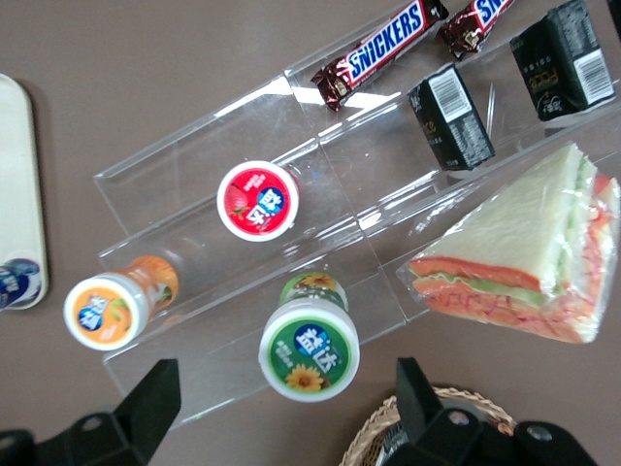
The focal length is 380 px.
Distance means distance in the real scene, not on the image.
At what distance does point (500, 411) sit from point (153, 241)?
0.43 meters

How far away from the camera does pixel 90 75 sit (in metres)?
0.41

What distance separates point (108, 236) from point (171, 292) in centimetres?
15.8

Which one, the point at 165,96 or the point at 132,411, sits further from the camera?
the point at 165,96

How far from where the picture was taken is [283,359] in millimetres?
202

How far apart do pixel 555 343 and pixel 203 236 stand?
42.9cm

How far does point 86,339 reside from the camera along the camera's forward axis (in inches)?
10.64

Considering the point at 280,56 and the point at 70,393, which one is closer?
the point at 280,56

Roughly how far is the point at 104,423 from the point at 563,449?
0.11 meters

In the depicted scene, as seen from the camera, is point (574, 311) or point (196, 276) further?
point (196, 276)

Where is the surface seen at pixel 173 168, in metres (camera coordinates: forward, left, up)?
(0.421, 0.160, 0.074)

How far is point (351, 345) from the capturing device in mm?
201

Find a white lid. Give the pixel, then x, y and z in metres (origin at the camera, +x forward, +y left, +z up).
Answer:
(309, 348), at (0.201, 0.003, -0.061)

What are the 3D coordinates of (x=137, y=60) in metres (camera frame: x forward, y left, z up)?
(0.405, 0.194, 0.189)

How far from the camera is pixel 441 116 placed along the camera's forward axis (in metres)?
0.27

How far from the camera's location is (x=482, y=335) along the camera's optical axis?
1.429 feet

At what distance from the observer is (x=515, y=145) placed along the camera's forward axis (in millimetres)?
395

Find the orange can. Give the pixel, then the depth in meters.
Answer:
(110,309), 0.266 meters

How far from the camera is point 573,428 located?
0.45 metres
